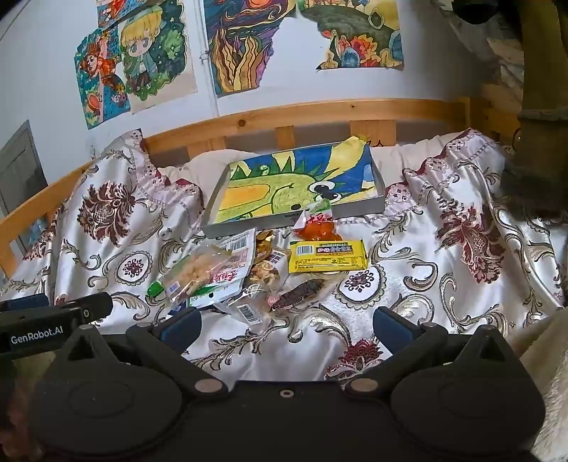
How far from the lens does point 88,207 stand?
0.44 m

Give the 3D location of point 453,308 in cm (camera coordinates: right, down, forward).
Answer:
(18.3, 7.0, 24.6)

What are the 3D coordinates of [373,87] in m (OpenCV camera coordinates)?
(0.229, -0.420, 0.591)

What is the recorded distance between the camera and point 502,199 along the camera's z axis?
31.0cm

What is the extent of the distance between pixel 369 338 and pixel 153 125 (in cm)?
84.4

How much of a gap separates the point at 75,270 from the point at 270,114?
557 mm

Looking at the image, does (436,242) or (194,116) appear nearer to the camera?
(436,242)

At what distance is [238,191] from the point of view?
2.043ft

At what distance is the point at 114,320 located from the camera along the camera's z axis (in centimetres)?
31.3

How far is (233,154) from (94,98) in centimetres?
62.9

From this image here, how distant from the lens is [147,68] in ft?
1.98

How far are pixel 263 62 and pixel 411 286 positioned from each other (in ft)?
2.16

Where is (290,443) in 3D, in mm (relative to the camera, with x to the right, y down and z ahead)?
(1, 36, 39)

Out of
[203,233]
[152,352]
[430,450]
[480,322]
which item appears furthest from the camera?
[203,233]

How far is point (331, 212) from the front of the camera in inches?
17.65

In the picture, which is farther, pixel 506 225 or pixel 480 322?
pixel 506 225

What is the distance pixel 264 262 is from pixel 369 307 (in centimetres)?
16.1

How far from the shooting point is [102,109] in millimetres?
685

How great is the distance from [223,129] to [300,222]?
393mm

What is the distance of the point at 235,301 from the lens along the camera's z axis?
1.033 ft

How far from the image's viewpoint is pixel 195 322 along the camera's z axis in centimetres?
11.4

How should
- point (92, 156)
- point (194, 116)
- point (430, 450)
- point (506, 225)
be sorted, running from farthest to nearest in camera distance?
point (92, 156), point (194, 116), point (506, 225), point (430, 450)

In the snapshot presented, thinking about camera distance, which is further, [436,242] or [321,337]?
[436,242]
